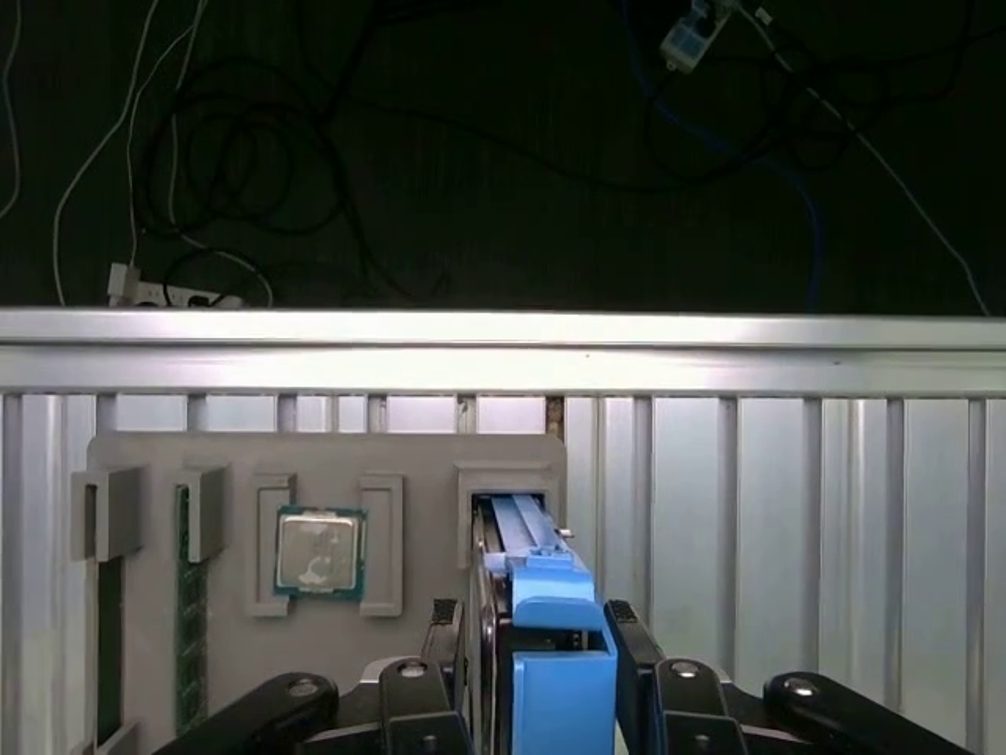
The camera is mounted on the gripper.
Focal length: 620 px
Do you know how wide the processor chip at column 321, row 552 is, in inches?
The processor chip at column 321, row 552: about 1.4 in.
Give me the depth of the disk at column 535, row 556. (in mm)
Roughly 153 mm.
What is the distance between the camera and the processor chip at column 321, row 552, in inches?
10.1 in or so.
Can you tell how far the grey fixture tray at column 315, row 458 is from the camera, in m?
0.267 m or so.
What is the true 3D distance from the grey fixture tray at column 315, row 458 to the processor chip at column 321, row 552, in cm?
Roughly 4.0 cm.
